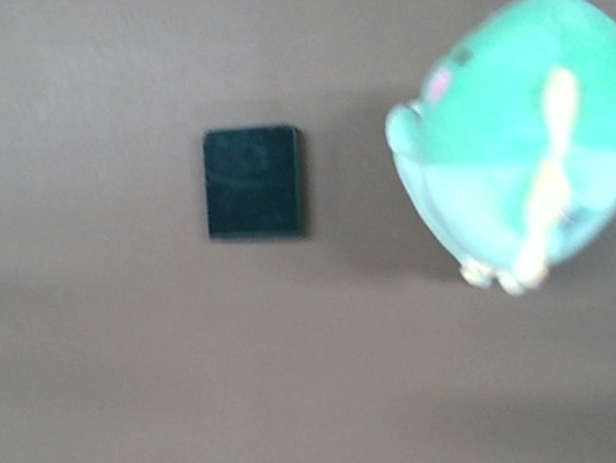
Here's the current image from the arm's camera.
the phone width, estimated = 7.4 centimeters
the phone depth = 45.5 centimeters
